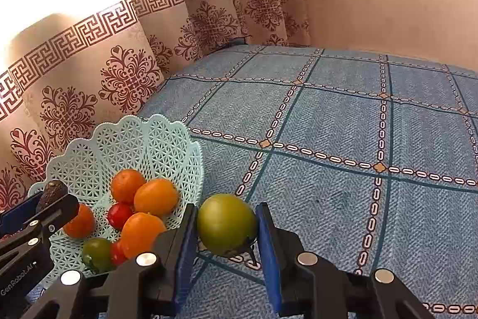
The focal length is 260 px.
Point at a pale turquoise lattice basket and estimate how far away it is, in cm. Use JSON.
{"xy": [158, 147], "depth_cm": 27.9}
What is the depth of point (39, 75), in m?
0.329
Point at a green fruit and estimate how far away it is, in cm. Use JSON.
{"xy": [225, 221], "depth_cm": 10.5}
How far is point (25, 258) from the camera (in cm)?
8.8
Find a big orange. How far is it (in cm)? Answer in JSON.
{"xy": [126, 181], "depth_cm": 24.0}
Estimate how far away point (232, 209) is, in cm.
10.9
